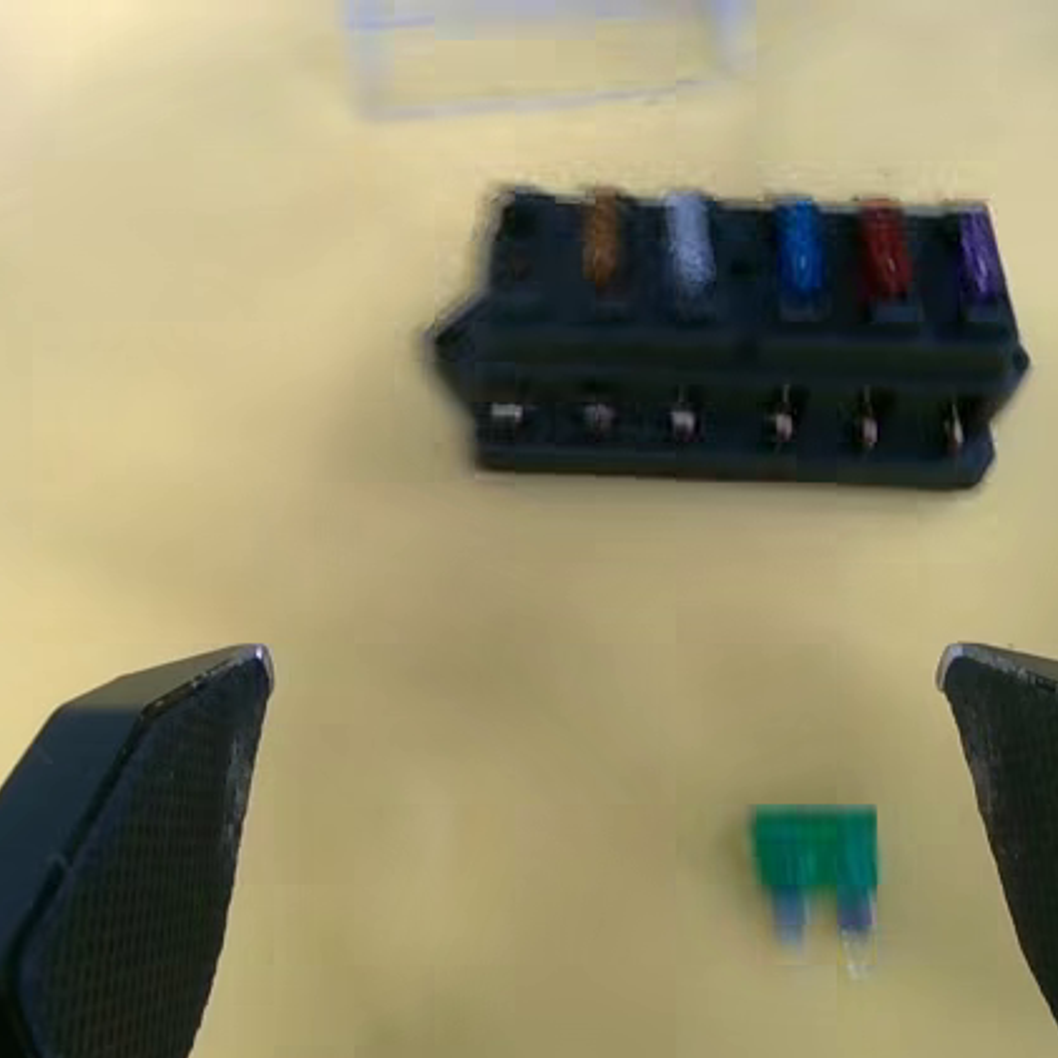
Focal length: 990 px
what length is the fuse box
Answer in metres. Answer in a sentence. The length of the fuse box is about 0.103 m.
Looking at the picture, what's the actual width of the fuse box? Answer in metres. Answer in a sentence. The real-world width of the fuse box is close to 0.048 m.
Depth estimate for the fuse box, please. Answer in metres. Answer in a sentence. Seen from the camera, the fuse box lies at a depth of 0.160 m.
